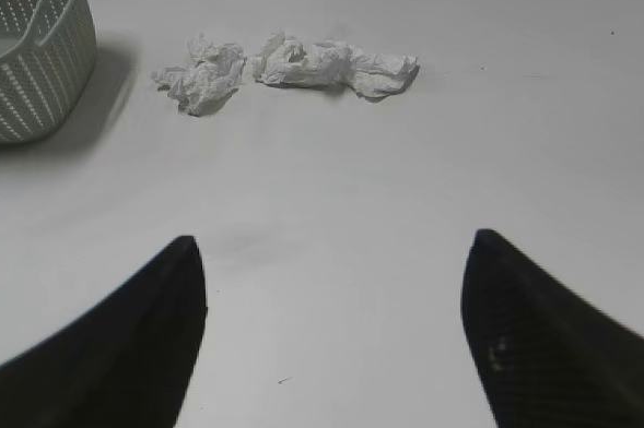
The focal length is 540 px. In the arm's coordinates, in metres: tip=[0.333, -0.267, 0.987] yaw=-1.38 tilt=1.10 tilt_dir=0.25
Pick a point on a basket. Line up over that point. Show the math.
Basket: at (41, 23)
Going straight down, the gripper lands: below the picture
Gap right in the picture ≈ -0.224 m
Gap up in the picture ≈ 0.278 m
Picture right, in the arm's axes = (cos(yaw), sin(yaw)) = (cos(-1.38), sin(-1.38)) = (0.190, -0.982)
Picture up, in the arm's axes = (-sin(yaw), cos(yaw)) = (0.982, 0.190)
Move = gap right · picture right + gap up · picture up = -0.224 · (0.190, -0.982) + 0.278 · (0.982, 0.190) = (0.230, 0.273) m
New position = tip + move = (0.333, -0.267) + (0.230, 0.273) = (0.563, 0.006) m
Length of the move = √(0.230² + 0.273²) = 0.357 m
Lined up to begin with (within 0.02 m)? 0.357 ≥ 0.02, so no
